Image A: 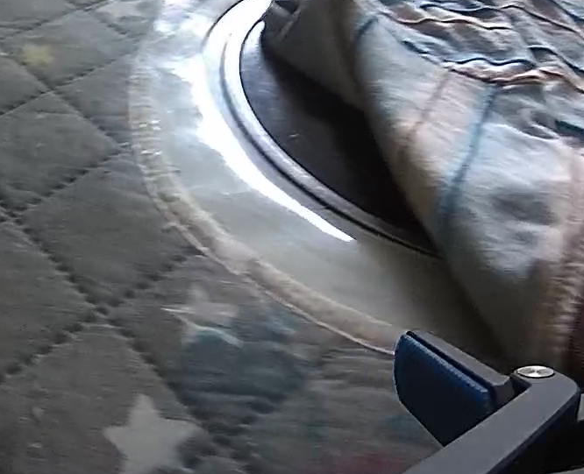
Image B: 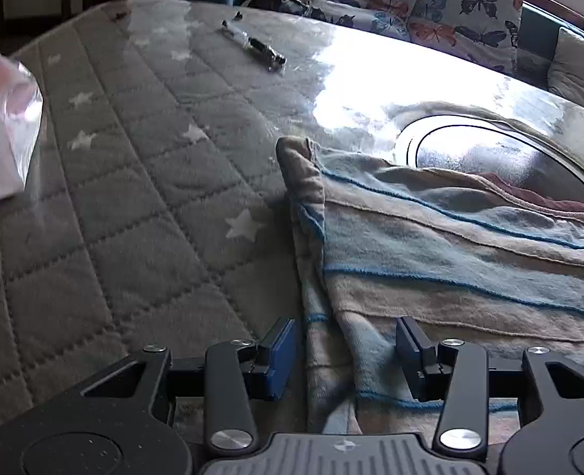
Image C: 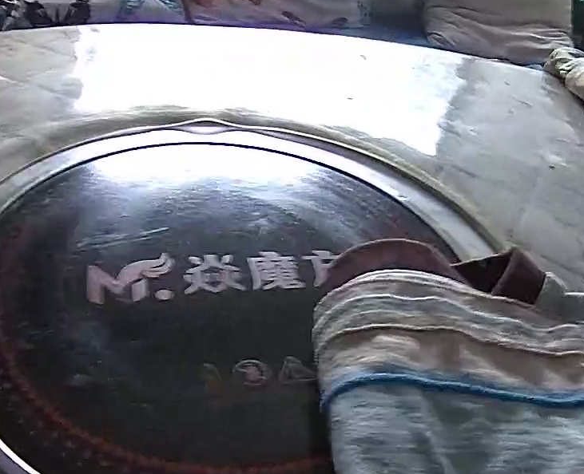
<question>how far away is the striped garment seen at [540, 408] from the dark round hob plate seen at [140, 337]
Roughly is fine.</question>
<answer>0.14 m.</answer>
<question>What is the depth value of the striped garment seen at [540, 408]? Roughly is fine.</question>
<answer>0.17 m.</answer>
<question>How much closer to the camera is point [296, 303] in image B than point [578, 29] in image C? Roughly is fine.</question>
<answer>1.91 m.</answer>
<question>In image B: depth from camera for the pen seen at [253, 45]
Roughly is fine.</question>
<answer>0.40 m.</answer>
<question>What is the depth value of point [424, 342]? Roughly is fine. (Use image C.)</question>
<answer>0.18 m.</answer>
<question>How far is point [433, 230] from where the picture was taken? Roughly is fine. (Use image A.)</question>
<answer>0.21 m.</answer>
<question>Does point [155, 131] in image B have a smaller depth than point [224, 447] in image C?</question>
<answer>No.</answer>
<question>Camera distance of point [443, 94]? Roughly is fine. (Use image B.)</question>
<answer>0.40 m.</answer>
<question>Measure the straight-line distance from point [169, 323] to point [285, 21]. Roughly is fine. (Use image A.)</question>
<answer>0.18 m.</answer>
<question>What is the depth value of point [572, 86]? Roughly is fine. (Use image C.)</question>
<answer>0.57 m.</answer>
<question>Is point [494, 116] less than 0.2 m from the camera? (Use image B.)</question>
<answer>No.</answer>
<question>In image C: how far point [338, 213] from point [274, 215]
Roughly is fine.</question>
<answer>0.03 m.</answer>
